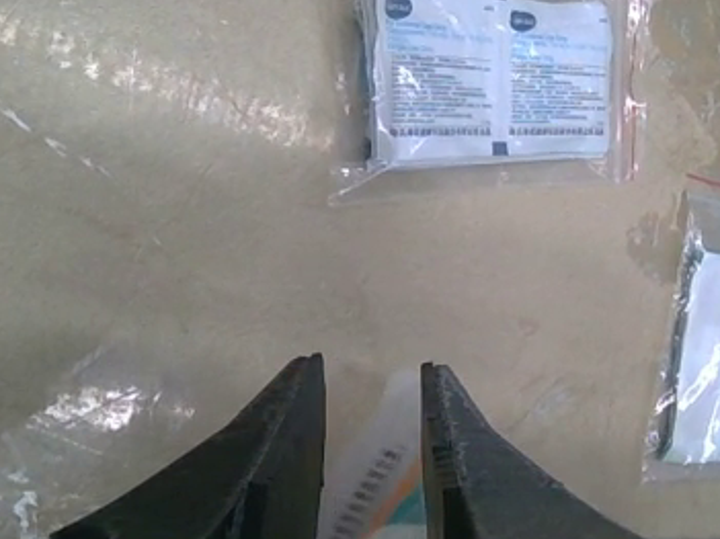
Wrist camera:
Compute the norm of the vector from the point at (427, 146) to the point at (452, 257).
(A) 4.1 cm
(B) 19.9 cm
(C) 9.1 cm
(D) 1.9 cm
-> (A)
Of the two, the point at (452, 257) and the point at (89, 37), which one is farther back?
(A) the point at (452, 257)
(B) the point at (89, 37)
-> (A)
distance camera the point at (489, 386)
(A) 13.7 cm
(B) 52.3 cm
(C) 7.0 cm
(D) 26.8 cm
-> (D)
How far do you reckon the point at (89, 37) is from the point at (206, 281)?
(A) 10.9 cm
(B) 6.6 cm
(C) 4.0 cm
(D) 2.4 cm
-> (B)
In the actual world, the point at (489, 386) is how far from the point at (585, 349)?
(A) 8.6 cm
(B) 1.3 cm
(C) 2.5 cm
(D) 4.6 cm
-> (D)
